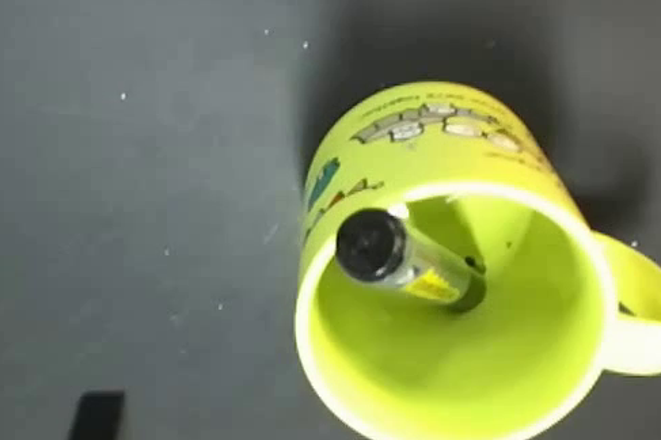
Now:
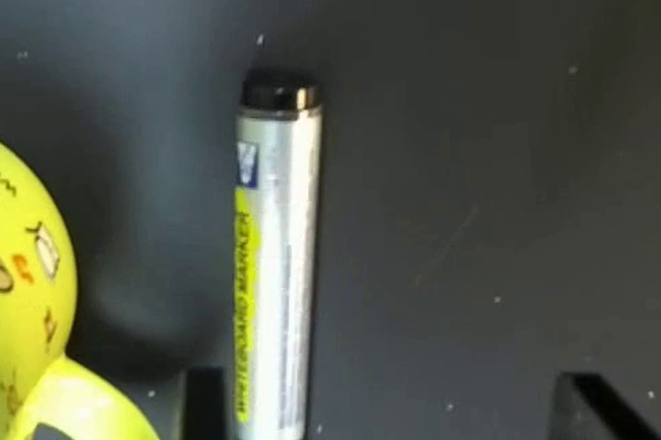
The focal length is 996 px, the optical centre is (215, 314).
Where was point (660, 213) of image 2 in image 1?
out of view
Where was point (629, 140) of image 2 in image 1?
out of view
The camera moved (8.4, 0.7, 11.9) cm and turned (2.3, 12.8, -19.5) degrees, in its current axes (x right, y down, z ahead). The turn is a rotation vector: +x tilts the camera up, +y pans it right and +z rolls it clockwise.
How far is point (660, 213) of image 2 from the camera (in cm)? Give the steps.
Same point in image 1: out of view, so can't triangulate
Depth ≈ 24.2 cm
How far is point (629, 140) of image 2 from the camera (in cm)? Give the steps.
Same point in image 1: out of view, so can't triangulate
Depth ≈ 23.4 cm
